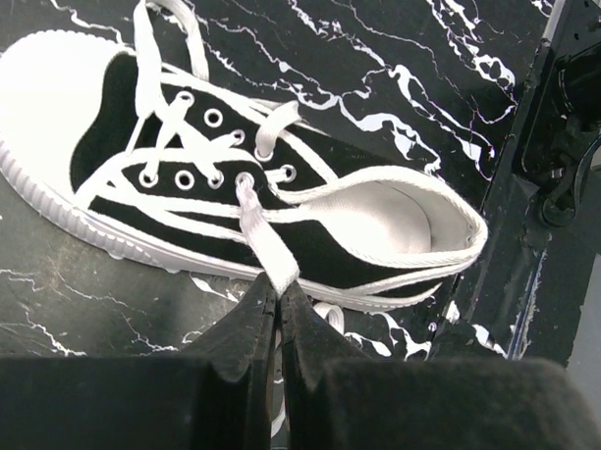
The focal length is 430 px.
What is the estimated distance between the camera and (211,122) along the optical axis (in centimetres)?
19.2

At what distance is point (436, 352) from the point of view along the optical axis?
0.941 ft

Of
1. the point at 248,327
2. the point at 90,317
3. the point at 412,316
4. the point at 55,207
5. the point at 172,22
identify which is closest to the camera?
the point at 248,327

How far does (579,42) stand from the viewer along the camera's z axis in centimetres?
38.5

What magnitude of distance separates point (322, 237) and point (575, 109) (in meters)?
0.287

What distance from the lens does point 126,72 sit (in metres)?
0.188

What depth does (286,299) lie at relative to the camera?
0.115 m

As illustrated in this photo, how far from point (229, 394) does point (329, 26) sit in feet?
0.954

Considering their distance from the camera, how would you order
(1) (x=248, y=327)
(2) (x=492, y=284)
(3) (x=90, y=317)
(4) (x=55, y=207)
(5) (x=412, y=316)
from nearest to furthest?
(1) (x=248, y=327), (4) (x=55, y=207), (3) (x=90, y=317), (5) (x=412, y=316), (2) (x=492, y=284)

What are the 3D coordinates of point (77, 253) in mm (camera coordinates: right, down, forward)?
(-113, 14, 209)

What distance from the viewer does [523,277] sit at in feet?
1.074

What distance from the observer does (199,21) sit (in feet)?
0.832

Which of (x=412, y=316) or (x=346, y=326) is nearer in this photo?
(x=346, y=326)

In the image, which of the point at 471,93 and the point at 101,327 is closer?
the point at 101,327

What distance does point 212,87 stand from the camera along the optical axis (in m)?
0.195

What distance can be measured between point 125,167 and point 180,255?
46 mm

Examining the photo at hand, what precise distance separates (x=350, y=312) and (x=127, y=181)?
153mm

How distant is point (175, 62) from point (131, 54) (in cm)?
5.7

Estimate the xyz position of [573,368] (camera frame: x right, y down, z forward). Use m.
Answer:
(0.212, 0.111, 0.333)

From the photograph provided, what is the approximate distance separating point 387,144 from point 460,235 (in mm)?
109

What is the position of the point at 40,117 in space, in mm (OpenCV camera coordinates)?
(-111, -46, 177)

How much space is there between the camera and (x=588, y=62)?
0.337m
